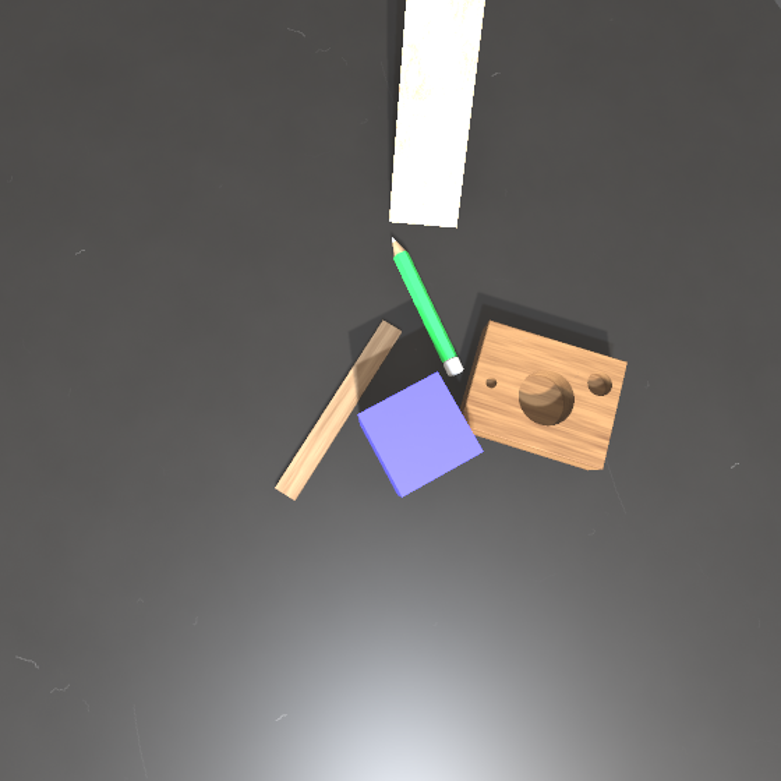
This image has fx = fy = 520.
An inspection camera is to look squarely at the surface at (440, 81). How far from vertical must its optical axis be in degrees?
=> 33
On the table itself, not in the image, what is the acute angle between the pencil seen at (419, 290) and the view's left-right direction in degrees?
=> 66
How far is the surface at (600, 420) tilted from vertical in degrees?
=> 90
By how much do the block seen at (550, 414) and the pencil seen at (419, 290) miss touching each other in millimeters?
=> 5
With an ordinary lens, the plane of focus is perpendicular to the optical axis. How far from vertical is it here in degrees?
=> 79
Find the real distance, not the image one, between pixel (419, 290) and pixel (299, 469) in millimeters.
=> 131
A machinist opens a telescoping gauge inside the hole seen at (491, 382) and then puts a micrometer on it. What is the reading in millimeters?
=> 7
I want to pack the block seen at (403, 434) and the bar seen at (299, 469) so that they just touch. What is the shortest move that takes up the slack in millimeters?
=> 9
